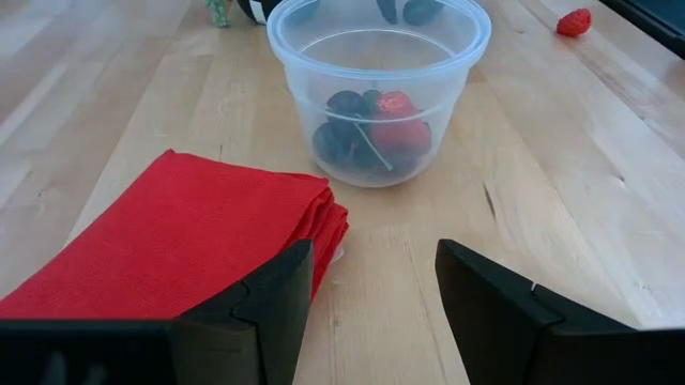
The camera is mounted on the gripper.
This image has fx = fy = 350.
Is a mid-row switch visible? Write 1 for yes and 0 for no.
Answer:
0
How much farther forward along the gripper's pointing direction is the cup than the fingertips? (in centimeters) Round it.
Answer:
6
